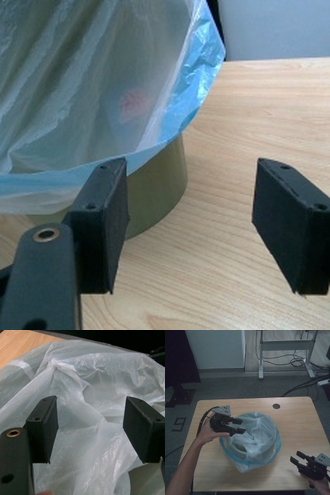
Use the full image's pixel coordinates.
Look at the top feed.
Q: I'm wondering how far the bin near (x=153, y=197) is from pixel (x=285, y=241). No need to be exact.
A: ~172 mm
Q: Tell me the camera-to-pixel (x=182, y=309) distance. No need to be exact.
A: ~188 mm
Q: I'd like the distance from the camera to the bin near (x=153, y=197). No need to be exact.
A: ~252 mm
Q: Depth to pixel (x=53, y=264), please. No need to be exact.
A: ~60 mm
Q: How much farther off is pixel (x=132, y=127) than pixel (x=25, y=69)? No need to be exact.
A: ~39 mm
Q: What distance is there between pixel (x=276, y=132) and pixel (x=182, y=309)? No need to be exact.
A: ~225 mm
